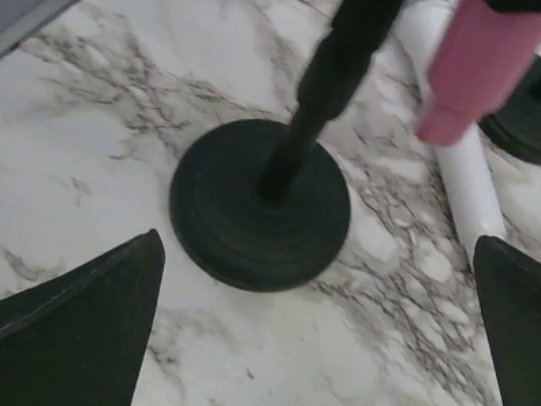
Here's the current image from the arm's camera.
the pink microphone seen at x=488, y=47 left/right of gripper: right
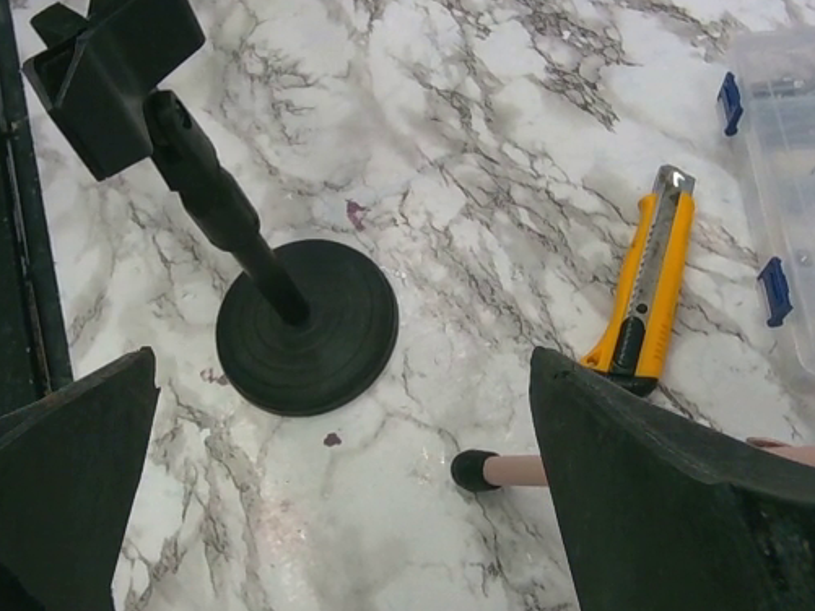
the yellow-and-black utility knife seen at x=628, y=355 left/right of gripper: right
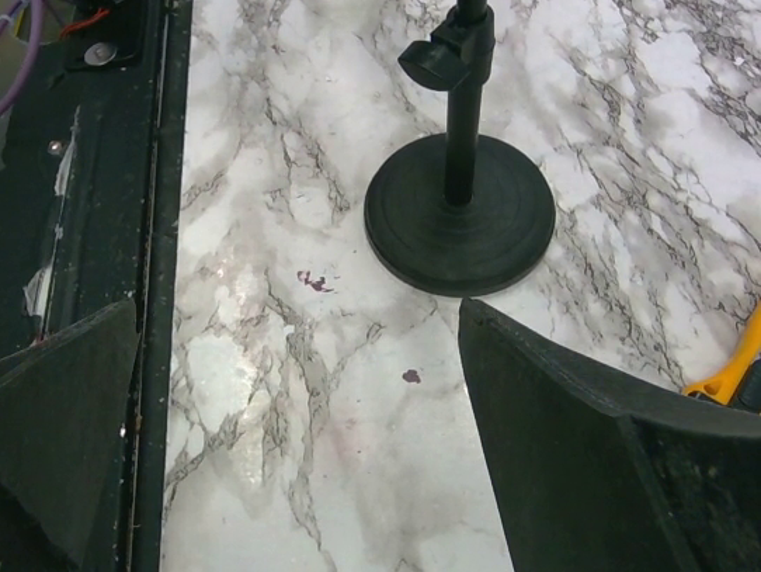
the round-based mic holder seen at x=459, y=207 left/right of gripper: right
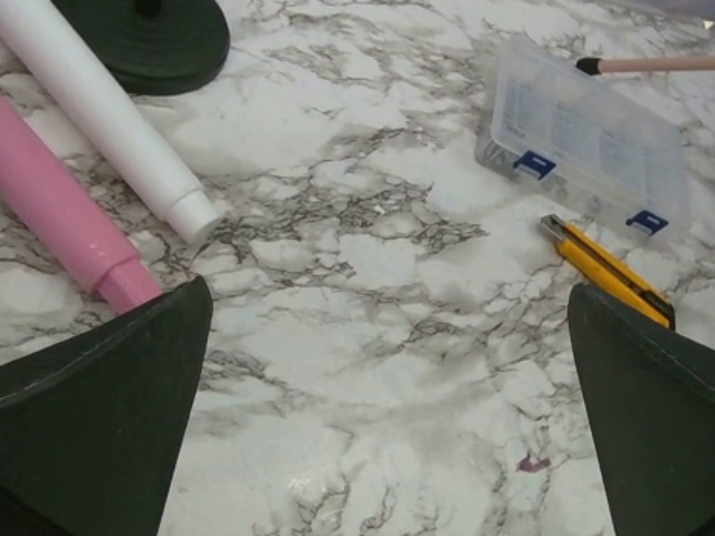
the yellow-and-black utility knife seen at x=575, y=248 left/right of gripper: right
